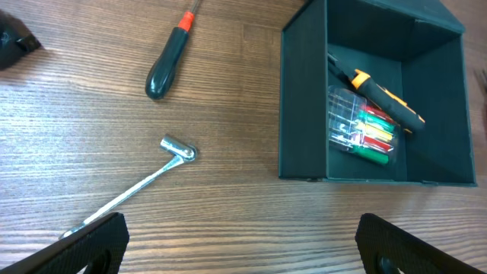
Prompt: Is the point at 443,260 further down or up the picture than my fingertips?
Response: down

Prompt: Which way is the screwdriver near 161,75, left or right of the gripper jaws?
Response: left

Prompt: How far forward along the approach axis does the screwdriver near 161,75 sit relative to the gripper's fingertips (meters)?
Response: 0.158 meters

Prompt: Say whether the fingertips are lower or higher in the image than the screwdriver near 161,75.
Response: lower

